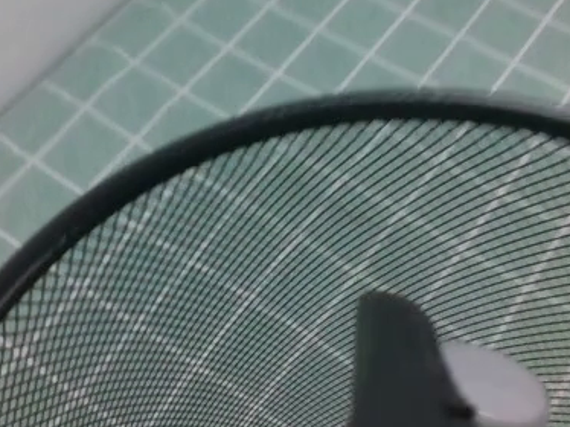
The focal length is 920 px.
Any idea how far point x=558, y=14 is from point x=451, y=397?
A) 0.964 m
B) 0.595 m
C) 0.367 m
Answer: B)
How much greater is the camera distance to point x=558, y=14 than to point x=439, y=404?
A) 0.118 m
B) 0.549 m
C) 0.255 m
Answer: B)
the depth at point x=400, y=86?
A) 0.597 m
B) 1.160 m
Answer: A)
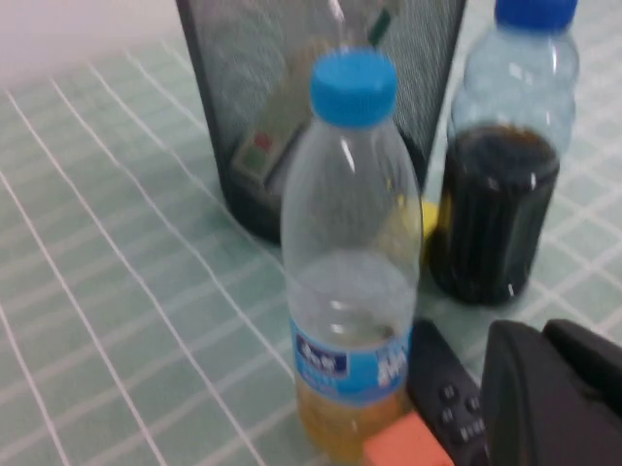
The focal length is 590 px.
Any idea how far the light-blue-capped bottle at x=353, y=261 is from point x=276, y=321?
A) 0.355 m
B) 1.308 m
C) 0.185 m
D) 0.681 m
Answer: C)
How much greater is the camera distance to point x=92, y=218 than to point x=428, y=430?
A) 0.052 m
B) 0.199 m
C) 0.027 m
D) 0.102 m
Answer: B)
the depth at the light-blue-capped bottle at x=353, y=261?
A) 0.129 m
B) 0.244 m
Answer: B)
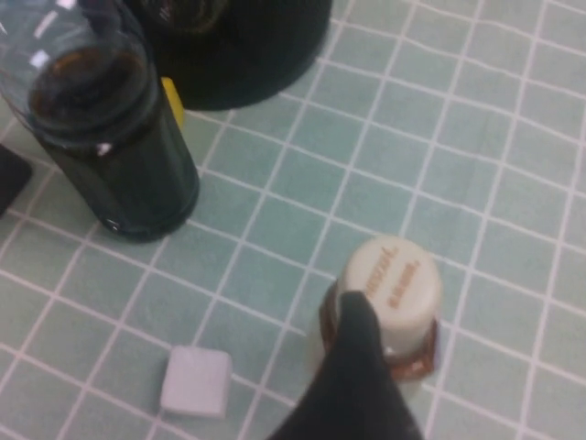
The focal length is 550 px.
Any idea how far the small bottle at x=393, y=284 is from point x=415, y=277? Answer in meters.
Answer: 0.008 m
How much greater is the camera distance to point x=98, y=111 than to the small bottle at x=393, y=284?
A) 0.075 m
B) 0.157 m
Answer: A)
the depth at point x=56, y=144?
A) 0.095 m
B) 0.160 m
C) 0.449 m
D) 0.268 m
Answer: D)
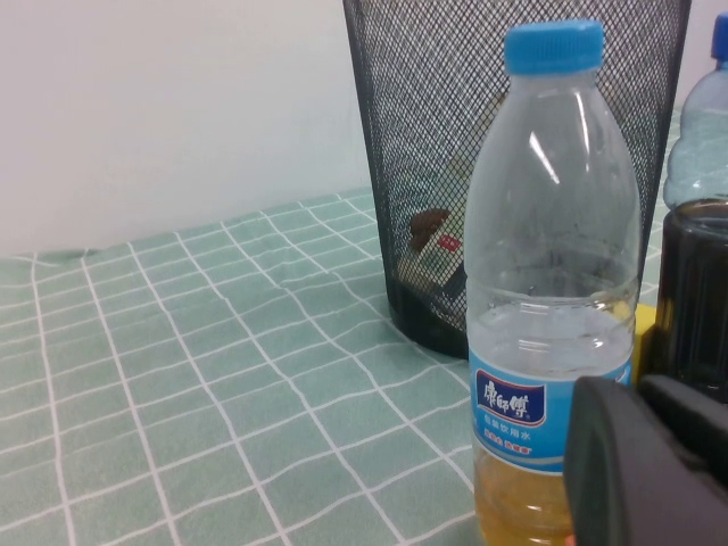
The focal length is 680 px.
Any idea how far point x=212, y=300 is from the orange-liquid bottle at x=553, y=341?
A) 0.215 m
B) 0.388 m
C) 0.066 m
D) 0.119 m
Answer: B)
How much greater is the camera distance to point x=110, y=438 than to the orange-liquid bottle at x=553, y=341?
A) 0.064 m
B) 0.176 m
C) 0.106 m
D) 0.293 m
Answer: B)
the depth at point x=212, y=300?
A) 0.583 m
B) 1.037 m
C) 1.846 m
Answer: A)
